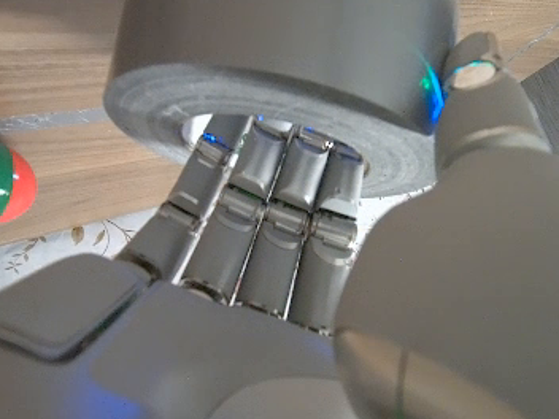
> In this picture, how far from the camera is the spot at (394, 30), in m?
Maybe 0.090 metres.
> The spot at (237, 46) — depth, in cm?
It's roughly 8.4 centimetres from the lens.
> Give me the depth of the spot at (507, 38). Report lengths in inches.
About 20.7 inches from the camera.
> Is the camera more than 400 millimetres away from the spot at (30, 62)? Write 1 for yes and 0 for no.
0
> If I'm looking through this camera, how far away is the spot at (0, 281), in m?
The spot at (0, 281) sits about 0.446 metres away.
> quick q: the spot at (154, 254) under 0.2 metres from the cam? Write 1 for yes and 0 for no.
1
